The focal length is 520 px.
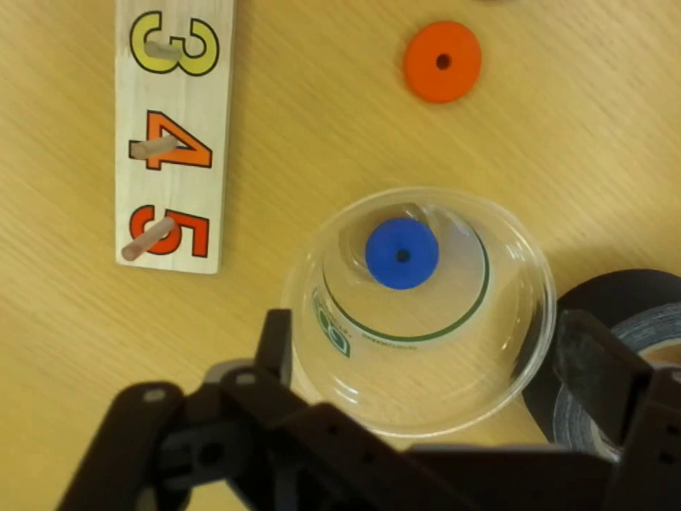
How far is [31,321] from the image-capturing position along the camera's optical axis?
0.957 ft

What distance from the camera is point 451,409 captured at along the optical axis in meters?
0.31

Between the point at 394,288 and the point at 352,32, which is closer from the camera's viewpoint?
the point at 352,32

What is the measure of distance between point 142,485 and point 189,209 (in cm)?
19.3

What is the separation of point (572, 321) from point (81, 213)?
241 mm

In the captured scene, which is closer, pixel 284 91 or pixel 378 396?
pixel 284 91

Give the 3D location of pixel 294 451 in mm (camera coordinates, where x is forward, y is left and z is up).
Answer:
(89, 8, -33)

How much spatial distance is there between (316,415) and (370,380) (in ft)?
0.71

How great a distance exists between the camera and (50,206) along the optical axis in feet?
0.89

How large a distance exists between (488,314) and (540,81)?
12.6cm

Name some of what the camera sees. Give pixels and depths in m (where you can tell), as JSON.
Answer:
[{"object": "clear cup", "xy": [412, 376]}, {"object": "round blue block", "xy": [401, 253], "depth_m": 0.272}, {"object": "black tape roll", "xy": [646, 312], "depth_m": 0.249}]

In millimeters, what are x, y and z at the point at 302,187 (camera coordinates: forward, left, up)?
(274, 20, 36)

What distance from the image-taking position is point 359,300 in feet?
0.96

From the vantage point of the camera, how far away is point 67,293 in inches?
11.29

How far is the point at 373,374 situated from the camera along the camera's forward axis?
12.01 inches

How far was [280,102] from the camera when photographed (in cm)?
26.1

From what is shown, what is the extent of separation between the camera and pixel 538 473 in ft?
0.30

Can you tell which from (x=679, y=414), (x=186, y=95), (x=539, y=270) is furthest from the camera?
(x=539, y=270)
